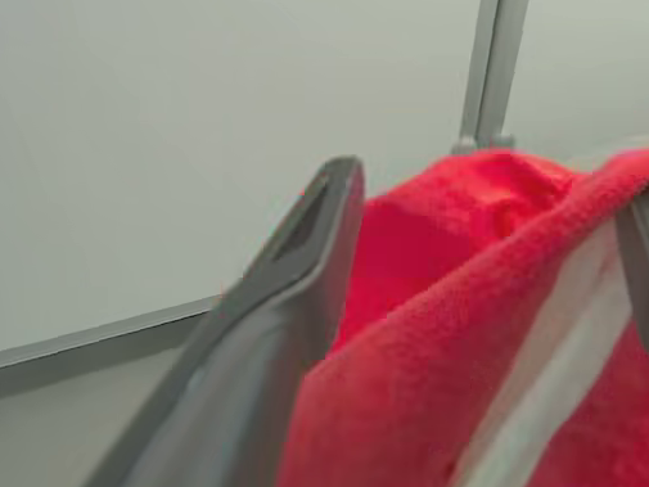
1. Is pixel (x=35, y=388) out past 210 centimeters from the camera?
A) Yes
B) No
B
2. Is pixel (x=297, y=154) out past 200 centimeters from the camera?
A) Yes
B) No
B
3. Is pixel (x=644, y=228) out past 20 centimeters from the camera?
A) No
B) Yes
A
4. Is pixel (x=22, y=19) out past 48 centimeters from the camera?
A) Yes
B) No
A
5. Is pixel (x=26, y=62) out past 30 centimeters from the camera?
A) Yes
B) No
A
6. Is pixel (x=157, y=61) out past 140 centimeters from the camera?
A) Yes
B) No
B
